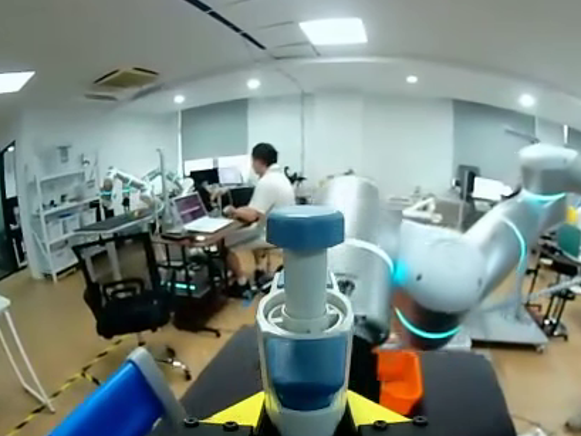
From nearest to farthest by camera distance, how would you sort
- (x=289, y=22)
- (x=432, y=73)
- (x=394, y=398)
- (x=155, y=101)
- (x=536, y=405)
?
(x=394, y=398), (x=536, y=405), (x=289, y=22), (x=432, y=73), (x=155, y=101)

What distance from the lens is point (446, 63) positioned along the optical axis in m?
2.98

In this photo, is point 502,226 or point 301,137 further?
point 301,137

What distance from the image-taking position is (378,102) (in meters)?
4.91

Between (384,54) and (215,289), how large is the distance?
3.28m

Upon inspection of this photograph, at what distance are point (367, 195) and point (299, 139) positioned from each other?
17.352 feet

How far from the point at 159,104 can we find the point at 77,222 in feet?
8.61

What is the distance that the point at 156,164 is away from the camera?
569.2 cm

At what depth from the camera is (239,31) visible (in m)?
2.62

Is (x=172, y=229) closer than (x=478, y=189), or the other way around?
(x=172, y=229)

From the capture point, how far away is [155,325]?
1366 millimetres

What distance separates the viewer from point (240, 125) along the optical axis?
18.808ft

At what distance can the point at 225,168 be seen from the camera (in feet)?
19.18

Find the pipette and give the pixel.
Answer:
(303, 338)

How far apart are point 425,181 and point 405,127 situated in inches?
39.56

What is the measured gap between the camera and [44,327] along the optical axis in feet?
6.81

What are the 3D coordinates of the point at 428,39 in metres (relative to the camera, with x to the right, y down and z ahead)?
(1.379, -1.988, 2.553)

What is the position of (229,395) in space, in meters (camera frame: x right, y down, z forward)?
(-0.130, 0.354, 0.526)
